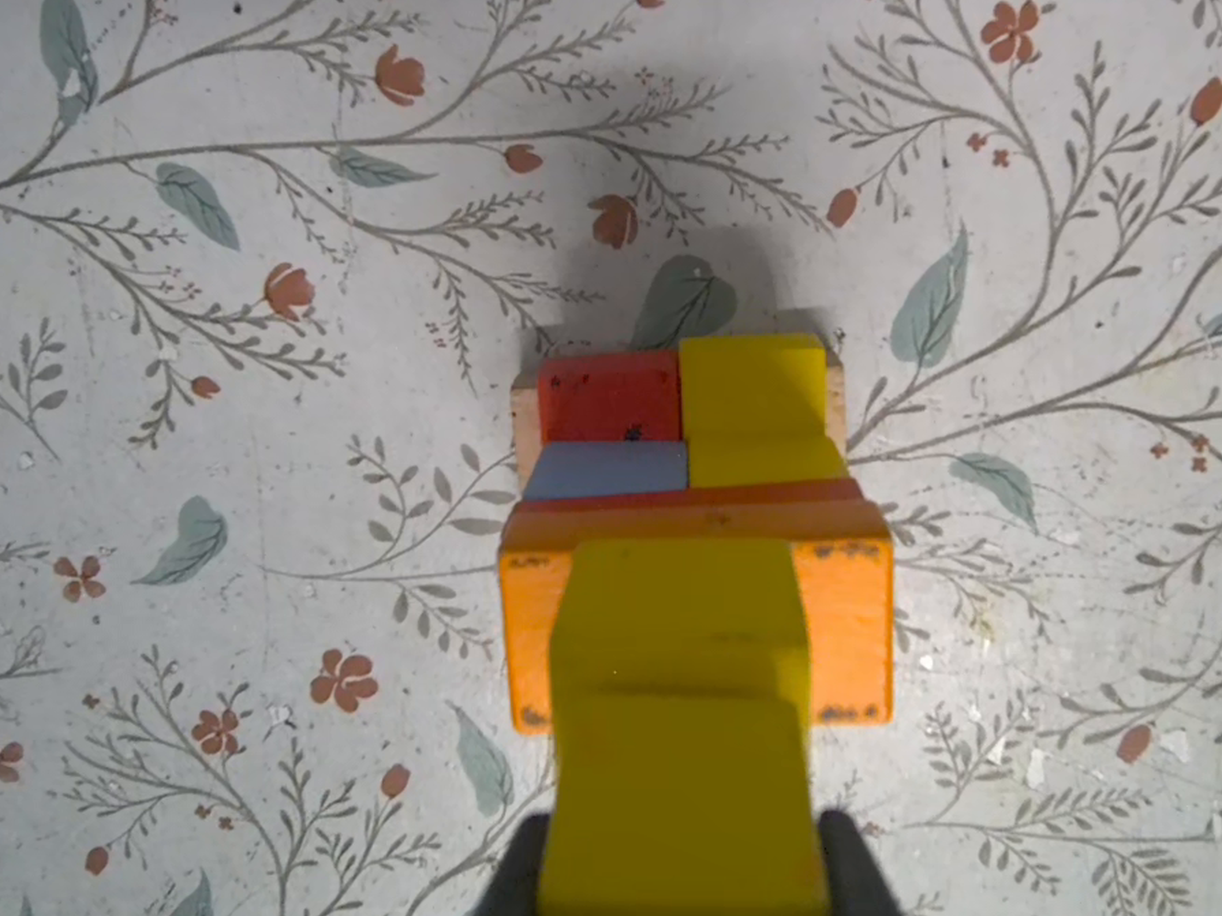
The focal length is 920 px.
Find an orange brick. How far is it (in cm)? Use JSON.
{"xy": [839, 531], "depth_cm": 13.5}
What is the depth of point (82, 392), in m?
0.219
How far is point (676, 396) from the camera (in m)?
0.190
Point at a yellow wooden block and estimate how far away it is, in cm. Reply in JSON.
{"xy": [747, 378], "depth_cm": 19.0}
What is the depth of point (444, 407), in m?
0.221
